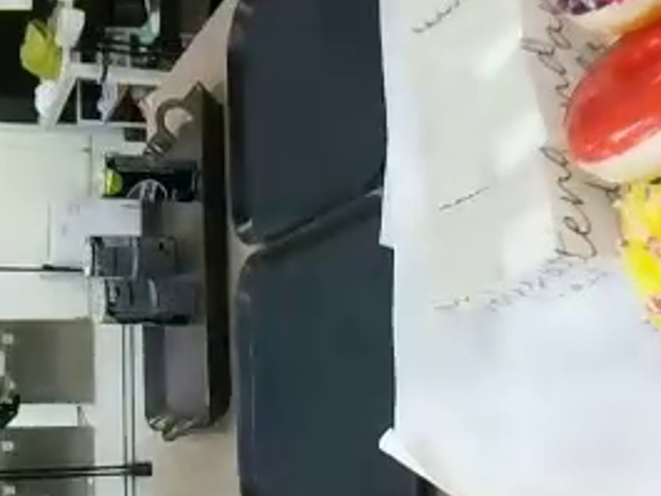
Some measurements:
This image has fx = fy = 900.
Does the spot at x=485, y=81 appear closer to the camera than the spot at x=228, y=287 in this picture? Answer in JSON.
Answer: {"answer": true}
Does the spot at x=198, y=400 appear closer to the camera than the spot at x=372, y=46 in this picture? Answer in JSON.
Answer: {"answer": false}
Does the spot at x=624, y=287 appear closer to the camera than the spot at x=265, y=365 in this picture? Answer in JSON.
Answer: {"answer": true}
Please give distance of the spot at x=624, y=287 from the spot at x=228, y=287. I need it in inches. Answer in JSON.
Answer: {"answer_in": 23.8}
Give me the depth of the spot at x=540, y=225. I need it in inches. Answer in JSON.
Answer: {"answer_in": 15.5}
